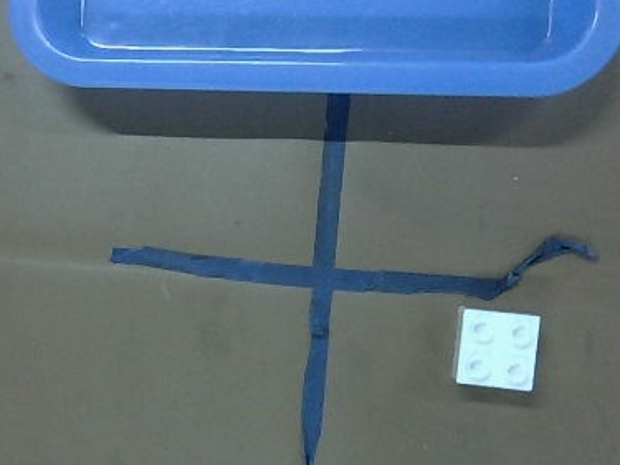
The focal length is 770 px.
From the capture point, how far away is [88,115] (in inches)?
14.55

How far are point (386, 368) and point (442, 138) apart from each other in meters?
0.108

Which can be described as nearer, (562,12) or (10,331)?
(562,12)

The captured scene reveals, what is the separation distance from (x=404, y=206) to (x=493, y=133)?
0.167 feet

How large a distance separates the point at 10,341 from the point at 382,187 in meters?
0.194

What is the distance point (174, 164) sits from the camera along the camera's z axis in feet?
1.197

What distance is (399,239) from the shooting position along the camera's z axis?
0.354m

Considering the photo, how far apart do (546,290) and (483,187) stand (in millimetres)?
54

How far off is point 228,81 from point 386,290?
4.58 inches

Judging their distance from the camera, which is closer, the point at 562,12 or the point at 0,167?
the point at 562,12

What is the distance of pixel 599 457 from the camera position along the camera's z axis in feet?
1.122

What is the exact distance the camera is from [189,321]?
1.182 ft

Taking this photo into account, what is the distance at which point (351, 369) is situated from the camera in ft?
1.158

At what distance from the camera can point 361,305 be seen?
1.162ft

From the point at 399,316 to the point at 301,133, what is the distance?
0.096 metres

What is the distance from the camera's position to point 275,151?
0.361 metres

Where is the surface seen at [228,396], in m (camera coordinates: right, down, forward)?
(-0.038, 0.077, 0.357)

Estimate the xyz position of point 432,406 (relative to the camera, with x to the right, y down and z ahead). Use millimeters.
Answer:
(56, 79, 349)

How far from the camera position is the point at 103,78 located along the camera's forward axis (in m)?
0.339

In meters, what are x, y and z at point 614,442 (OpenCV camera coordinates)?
(0.135, 0.093, 0.342)
